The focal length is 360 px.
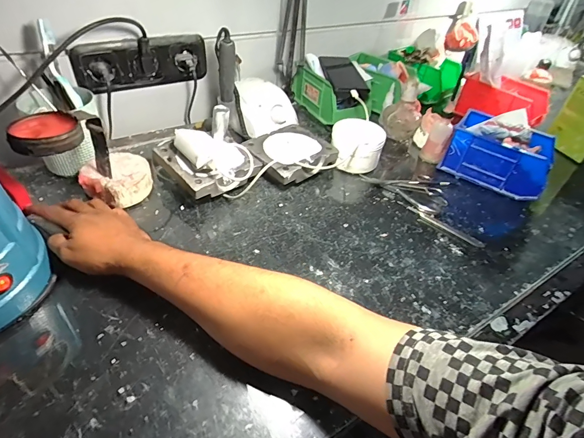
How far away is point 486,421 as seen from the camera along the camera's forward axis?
227mm

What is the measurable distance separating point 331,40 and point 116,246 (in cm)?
86.2

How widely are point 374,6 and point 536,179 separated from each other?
570 millimetres

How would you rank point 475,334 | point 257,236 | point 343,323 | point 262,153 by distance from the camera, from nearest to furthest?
point 343,323
point 475,334
point 257,236
point 262,153

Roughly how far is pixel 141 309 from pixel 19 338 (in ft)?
0.385

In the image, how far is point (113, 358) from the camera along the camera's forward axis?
359mm

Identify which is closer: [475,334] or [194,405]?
[194,405]

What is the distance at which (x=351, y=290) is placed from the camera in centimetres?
44.2

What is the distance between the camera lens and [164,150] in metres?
0.546

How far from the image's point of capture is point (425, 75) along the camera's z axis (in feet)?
2.746

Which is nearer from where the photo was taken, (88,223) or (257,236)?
(88,223)

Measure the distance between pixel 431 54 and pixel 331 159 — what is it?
1.550ft

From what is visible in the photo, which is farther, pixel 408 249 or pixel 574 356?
pixel 574 356

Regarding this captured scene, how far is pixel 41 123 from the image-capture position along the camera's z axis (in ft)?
1.398

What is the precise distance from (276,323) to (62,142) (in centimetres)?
31.2

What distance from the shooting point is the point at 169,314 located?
0.396 meters

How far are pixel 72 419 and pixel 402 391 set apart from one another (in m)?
0.282

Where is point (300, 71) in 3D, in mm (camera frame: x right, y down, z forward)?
(19, -321, 780)

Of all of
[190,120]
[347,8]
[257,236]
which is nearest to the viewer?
[257,236]

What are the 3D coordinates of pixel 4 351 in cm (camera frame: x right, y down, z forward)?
(-28.5, 13.1, 35.5)

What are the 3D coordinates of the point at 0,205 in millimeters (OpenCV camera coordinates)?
(-282, -13, 347)

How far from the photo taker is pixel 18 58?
1.770 feet

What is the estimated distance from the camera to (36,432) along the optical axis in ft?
1.006
